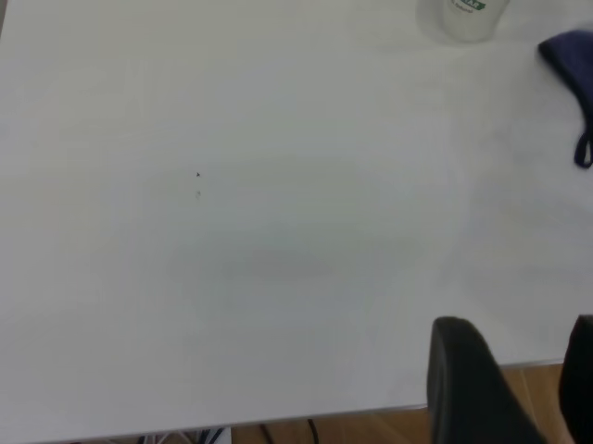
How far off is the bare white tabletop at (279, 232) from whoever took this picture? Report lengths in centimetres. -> About 52.7 centimetres.
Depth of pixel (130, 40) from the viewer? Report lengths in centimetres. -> About 63.4 centimetres.
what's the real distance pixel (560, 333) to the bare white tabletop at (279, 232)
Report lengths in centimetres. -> About 25.5 centimetres.
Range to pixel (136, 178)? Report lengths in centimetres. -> About 55.7 centimetres.
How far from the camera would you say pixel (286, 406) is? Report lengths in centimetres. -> About 46.0 centimetres.
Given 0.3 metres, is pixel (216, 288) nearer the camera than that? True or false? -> False.
